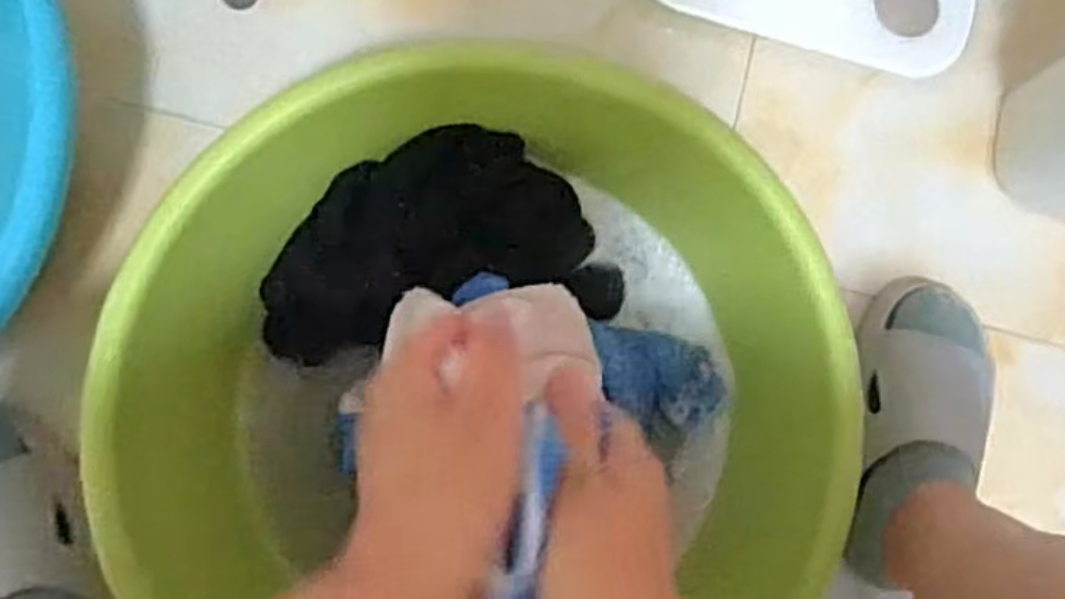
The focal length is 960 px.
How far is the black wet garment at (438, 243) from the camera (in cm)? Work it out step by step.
Edge pixels: (262, 331), (623, 274)
True span: about 26.4 cm
Span in the image = sqrt((623 - 262)^2 + (331 - 274)^2) = 365 px
Depth = focal length * true span / span in the image = 960 * 26.4 / 365 = 69.4 cm
